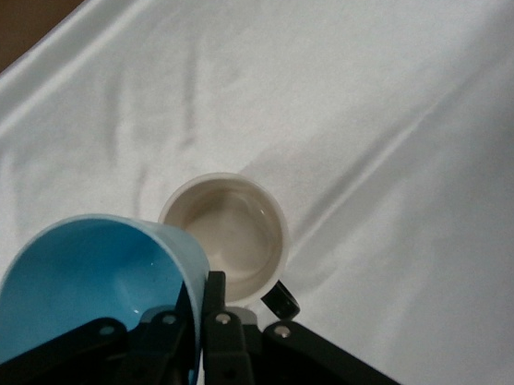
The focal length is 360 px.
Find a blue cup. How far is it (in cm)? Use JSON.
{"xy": [91, 267], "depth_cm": 17.5}
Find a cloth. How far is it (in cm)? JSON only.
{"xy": [344, 75], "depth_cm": 34.9}
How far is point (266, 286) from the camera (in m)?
0.244
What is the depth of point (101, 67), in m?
0.374
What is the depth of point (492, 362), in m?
0.300
